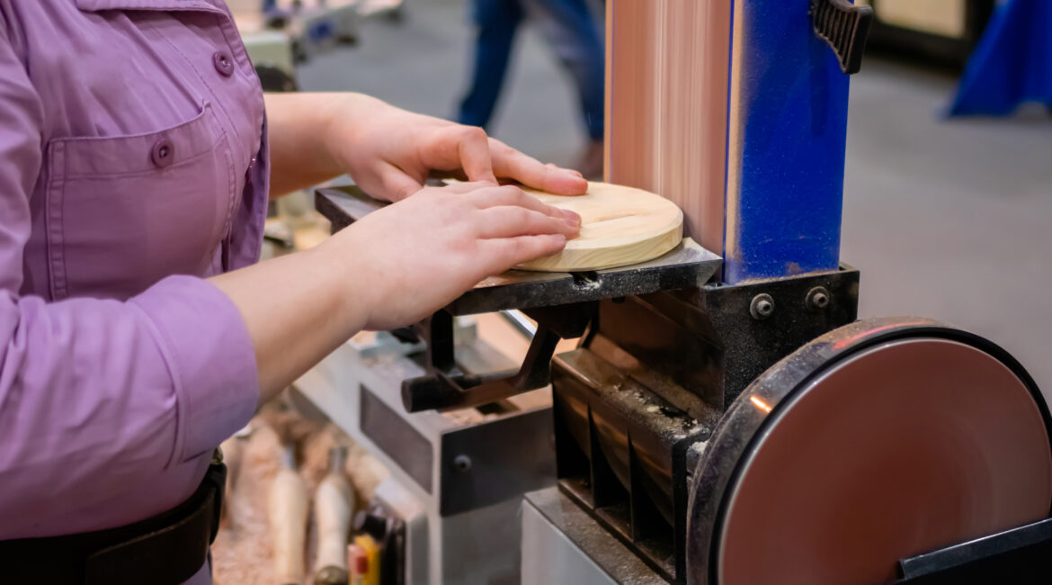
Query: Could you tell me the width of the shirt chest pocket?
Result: 11.1 centimeters
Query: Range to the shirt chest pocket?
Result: 85.8 centimeters
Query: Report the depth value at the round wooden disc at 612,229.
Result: 96.9 centimeters
